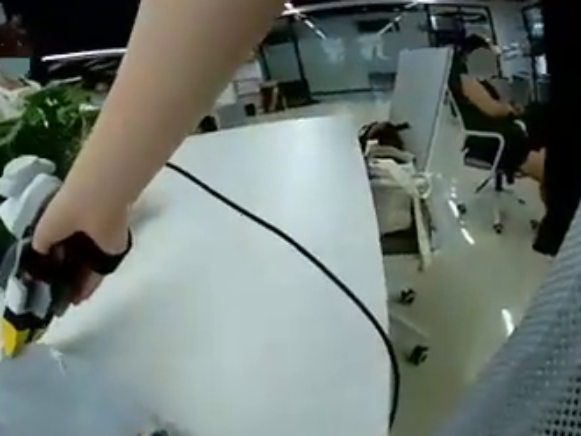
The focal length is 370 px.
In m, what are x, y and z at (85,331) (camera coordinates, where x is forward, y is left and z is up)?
(0.340, 0.217, -0.120)

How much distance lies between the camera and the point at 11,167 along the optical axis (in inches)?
10.84

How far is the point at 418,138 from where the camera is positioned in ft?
3.382

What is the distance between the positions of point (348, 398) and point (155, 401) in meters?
0.148

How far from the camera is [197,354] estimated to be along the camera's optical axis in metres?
0.300

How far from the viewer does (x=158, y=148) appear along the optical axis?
0.237m

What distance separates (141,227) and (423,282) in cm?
151.3

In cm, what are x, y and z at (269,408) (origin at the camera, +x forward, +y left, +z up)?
(24.0, 0.9, -13.3)

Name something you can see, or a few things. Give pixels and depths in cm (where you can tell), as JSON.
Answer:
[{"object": "white tabletop", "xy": [274, 324], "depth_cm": 33.1}, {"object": "black cable", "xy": [313, 259]}]

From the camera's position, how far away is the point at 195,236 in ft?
1.789

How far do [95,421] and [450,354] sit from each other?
1392mm

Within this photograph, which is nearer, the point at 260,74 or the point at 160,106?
the point at 160,106

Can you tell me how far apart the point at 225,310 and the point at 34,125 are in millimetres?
435

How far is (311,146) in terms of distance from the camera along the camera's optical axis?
101.2 centimetres

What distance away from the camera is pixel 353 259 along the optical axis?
42.8 centimetres

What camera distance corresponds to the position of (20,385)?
0.257 meters

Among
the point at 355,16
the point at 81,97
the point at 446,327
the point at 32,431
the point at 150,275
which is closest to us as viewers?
the point at 32,431

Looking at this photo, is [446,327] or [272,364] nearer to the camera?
[272,364]
